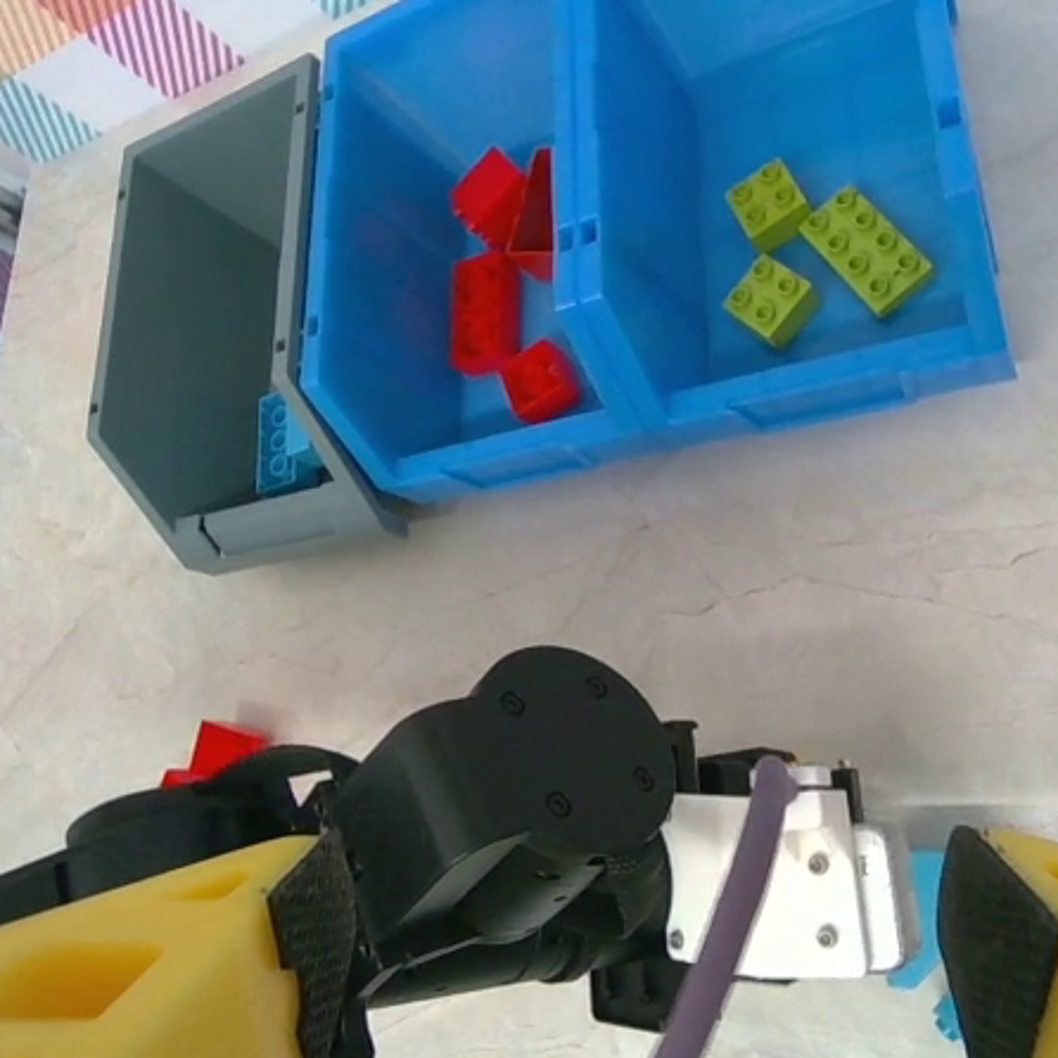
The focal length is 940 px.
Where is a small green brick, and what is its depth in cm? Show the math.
Position in the image: (871, 255)
Edge pixels: (840, 273), (893, 224)
Size in pixels = sqrt((893 - 840)**2 + (273 - 224)**2) = 72 px
Actual size ~ 3.1 cm
Distance = focal length * actual size / size in pixels = 940 * 3.1 / 72 = 40.5 cm
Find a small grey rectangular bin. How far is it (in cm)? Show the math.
Position in the image: (214, 200)
Edge pixels: (178, 121), (262, 561)
Size in pixels = sqrt((262 - 178)**2 + (561 - 121)**2) = 448 px
Actual size ~ 25.7 cm
Distance = focal length * actual size / size in pixels = 940 * 25.7 / 448 = 53.9 cm
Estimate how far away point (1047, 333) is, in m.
0.394
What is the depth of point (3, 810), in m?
0.652
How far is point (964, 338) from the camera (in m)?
0.353
